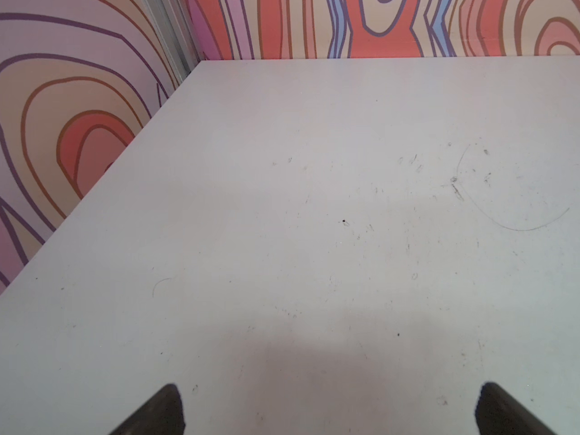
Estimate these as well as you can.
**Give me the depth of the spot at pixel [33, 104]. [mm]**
The spot at pixel [33, 104] sits about 303 mm away.

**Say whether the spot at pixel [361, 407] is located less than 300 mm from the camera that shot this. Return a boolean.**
true

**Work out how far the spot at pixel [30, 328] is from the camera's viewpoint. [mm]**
Maybe 214 mm.

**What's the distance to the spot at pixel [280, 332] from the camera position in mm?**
Depth: 176 mm.

